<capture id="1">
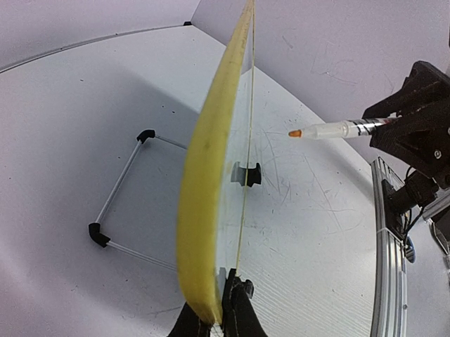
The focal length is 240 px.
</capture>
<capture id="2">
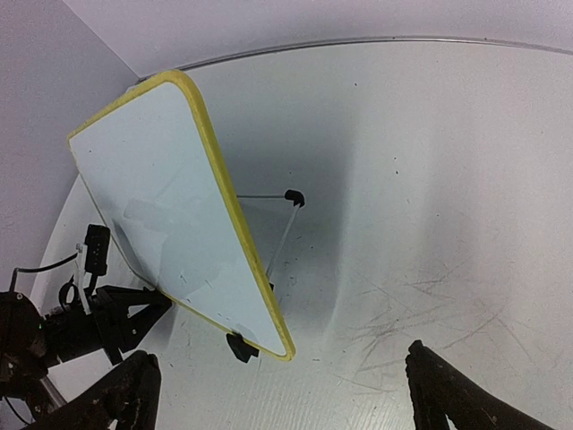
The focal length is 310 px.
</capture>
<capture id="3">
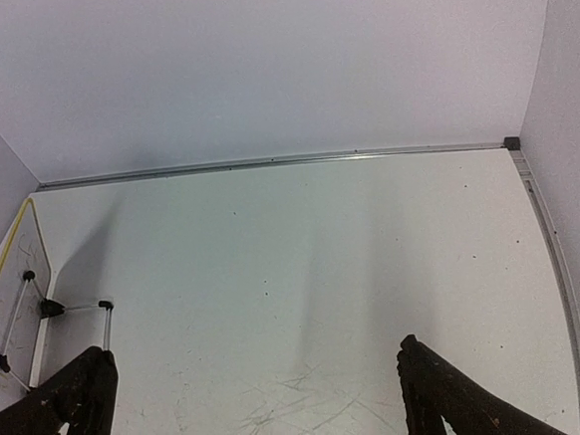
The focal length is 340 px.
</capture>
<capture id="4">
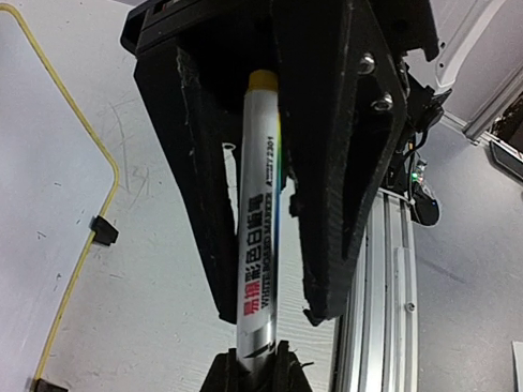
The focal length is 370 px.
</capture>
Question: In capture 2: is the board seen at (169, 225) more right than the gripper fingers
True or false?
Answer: False

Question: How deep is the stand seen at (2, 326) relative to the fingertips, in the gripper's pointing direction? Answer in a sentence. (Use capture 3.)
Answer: The remaining forward travel before the fingers are even with the stand seen at (2, 326) is 16.5 cm.

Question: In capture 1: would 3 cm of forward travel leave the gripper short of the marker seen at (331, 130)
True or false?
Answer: True

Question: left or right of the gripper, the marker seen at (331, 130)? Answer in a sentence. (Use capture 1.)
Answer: Measured against the claw, the marker seen at (331, 130) lies right.

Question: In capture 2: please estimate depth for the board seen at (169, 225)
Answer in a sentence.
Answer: The z-distance from the camera to the board seen at (169, 225) is 21.4 cm.

